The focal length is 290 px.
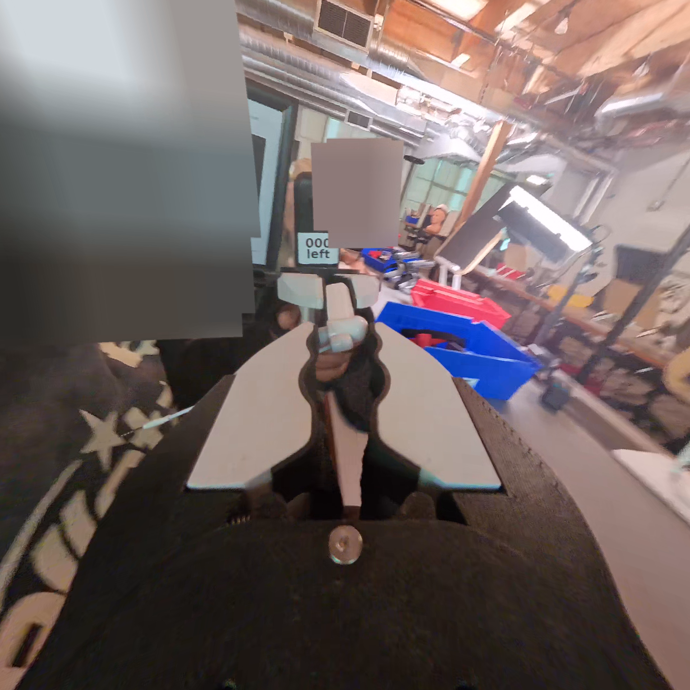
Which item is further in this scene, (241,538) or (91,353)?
(91,353)

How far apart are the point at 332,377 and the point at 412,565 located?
0.730 feet

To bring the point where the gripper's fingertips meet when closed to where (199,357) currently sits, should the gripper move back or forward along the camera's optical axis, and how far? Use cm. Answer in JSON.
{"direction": "forward", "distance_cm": 21.4}

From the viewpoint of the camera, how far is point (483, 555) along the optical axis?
0.049 meters

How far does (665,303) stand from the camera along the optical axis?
246.6 cm

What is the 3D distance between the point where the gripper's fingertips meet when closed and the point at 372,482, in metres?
0.270

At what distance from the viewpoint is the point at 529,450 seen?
72mm

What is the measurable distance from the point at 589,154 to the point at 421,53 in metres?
2.943

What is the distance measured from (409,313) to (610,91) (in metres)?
5.693

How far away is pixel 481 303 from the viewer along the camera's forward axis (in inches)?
44.61

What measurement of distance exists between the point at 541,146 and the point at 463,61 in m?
1.660

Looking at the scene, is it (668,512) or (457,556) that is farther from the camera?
(668,512)

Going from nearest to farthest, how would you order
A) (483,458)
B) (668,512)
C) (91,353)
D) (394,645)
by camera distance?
(394,645), (483,458), (91,353), (668,512)

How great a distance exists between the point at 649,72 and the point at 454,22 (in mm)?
2481

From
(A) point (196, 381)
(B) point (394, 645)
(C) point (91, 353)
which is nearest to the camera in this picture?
(B) point (394, 645)

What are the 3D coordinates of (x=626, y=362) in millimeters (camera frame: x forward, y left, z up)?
(1736, -1687, -102)

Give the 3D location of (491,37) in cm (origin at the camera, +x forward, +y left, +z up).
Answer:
(318.1, -160.5, 337.8)

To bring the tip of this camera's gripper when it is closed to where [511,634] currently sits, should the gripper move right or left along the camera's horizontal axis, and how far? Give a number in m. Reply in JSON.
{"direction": "right", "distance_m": 0.024}

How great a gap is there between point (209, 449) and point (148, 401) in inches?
11.43

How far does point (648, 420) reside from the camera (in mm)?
2281

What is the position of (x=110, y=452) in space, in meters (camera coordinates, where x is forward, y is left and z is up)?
(0.252, 0.204, -0.094)

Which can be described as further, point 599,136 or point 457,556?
point 599,136

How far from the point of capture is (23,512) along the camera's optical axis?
0.597 feet

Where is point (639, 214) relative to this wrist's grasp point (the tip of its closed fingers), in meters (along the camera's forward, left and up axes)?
(4.179, -4.405, 1.948)

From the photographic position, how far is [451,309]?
3.246ft

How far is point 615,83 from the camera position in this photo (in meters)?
3.759

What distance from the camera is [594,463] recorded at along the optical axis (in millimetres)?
520
